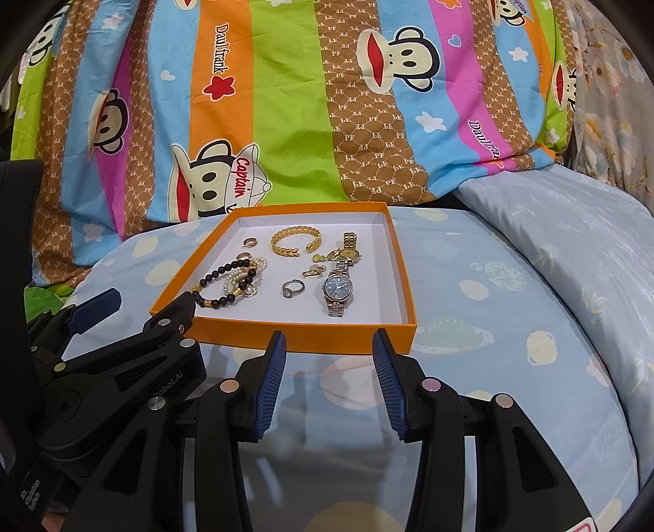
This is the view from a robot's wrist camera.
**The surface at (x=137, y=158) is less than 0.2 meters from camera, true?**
No

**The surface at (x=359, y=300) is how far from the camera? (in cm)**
I'd say 21.5 centimeters.

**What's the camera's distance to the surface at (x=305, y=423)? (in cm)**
That's 13.2 centimeters.

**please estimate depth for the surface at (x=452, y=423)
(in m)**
Around 0.056 meters.

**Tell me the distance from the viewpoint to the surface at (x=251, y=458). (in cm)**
11.4 centimeters.

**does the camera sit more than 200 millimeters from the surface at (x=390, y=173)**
Yes

